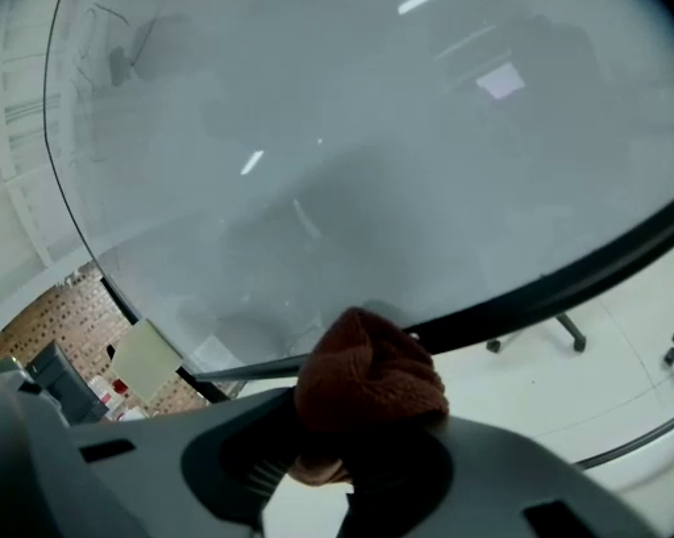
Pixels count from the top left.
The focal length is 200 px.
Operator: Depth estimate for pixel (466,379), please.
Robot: That's 75 cm.
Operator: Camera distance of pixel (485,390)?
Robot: 68 cm, roughly.
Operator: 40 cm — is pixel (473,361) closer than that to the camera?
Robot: No
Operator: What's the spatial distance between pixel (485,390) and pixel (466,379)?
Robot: It comes to 10 cm.
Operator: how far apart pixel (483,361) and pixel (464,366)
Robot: It comes to 10 cm.
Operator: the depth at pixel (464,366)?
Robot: I'd say 79 cm.
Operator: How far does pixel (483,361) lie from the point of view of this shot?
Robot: Approximately 76 cm.
